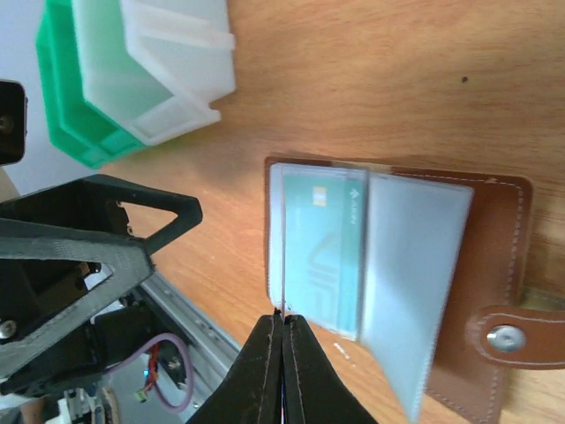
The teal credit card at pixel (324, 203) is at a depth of 8 inches.
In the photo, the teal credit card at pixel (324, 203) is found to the right of the gripper.
